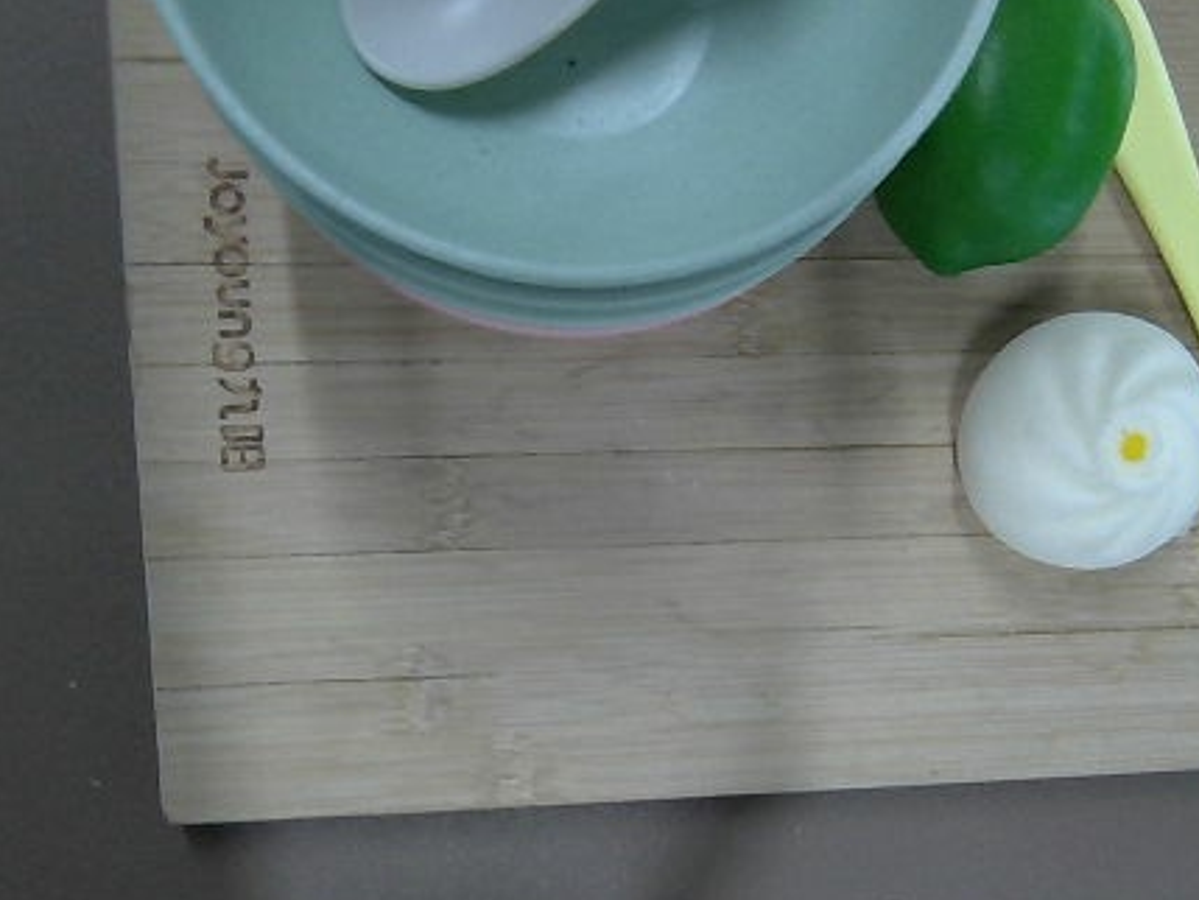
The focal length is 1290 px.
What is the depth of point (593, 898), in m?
0.339
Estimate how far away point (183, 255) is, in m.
0.295
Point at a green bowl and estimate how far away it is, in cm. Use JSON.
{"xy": [775, 51], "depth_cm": 24.0}
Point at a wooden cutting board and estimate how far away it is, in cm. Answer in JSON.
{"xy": [465, 568], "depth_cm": 31.0}
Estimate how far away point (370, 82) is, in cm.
23.3
